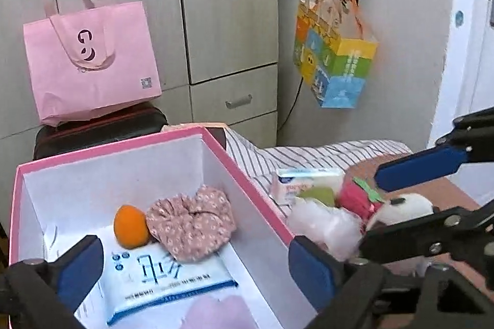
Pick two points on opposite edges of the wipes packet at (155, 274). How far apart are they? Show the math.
Actual size: about 12.0 cm
Edges: (102, 291), (218, 255)
Size in the image = sqrt((218 - 102)^2 + (291 - 255)^2) = 121 px
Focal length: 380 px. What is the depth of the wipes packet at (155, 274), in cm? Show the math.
Depth = focal length * actual size / size in the image = 380 * 12.0 / 121 = 37.7 cm
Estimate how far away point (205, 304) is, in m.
0.312
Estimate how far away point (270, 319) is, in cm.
31.8
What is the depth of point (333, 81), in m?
0.887
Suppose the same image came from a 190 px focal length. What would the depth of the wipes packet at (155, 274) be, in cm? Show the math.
Depth = focal length * actual size / size in the image = 190 * 12.0 / 121 = 18.8 cm
